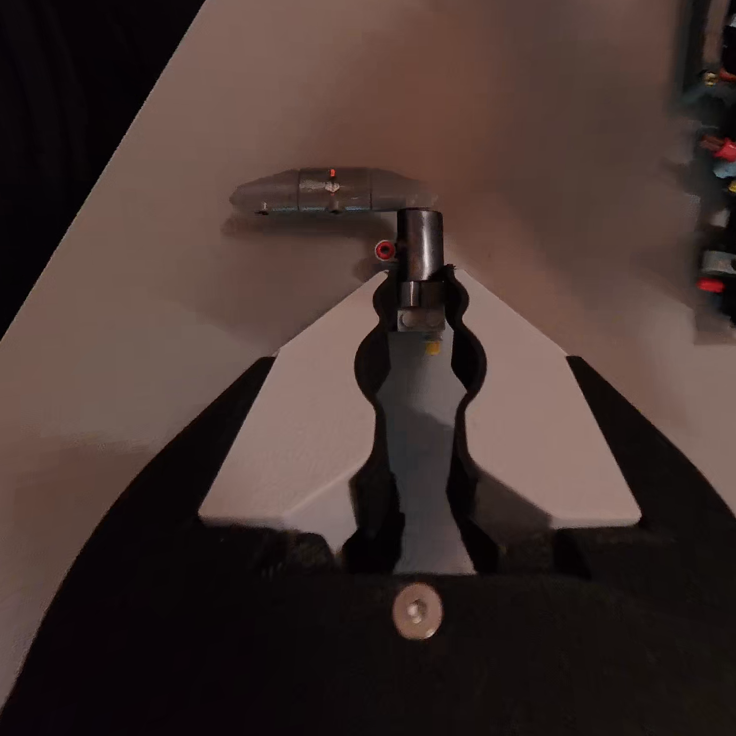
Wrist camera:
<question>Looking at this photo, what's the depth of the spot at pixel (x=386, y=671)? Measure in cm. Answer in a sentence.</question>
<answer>The camera sees the spot at pixel (x=386, y=671) at a depth of 4.9 centimeters.</answer>
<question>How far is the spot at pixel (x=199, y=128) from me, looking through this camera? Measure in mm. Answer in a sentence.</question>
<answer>From the lens, the spot at pixel (x=199, y=128) is about 160 millimeters away.</answer>
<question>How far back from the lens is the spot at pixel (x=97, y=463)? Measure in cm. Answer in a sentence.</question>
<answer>From the viewpoint of this photo, the spot at pixel (x=97, y=463) is 16.9 centimeters away.</answer>
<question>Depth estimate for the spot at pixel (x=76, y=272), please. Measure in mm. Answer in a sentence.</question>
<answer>The spot at pixel (x=76, y=272) appears at a camera distance of 164 millimeters.</answer>
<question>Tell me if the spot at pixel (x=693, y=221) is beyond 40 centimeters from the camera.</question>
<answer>no</answer>
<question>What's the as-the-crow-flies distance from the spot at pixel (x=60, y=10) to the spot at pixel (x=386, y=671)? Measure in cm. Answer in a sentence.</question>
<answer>From the spot at pixel (x=60, y=10) to the spot at pixel (x=386, y=671) it is 31.4 centimeters.</answer>
